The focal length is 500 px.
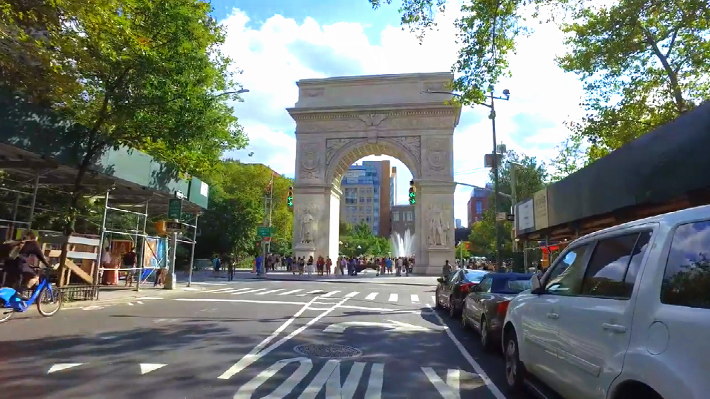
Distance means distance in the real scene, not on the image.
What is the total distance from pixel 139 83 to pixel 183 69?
49.2 inches

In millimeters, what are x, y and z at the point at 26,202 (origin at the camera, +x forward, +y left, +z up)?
(21891, 14382, -145)

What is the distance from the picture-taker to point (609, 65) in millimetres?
17859

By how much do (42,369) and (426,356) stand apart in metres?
5.40

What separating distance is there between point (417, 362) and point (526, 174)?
5020 centimetres

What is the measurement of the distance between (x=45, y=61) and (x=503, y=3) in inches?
446

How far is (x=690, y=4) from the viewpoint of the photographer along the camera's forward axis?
13.4 meters

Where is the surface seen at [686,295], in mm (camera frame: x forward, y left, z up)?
(2822, -1872, -544)

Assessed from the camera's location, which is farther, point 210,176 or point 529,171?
point 529,171

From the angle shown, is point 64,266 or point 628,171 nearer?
point 628,171

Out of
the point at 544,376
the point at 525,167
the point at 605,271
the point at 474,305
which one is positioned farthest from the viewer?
the point at 525,167

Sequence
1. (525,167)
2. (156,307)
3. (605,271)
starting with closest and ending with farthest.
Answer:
1. (605,271)
2. (156,307)
3. (525,167)

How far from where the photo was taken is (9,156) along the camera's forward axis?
1274 centimetres

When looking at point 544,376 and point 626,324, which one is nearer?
point 626,324

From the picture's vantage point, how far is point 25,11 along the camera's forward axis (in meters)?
10.2

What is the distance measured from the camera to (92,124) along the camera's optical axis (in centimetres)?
1445

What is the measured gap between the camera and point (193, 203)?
21.2 m

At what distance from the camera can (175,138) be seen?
584 inches

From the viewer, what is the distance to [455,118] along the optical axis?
46.2 meters

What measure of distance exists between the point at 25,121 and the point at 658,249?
1322 centimetres

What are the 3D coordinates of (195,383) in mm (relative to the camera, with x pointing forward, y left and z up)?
(5863, 1872, -2155)

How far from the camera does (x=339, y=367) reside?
6949 mm

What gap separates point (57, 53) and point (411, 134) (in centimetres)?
3696
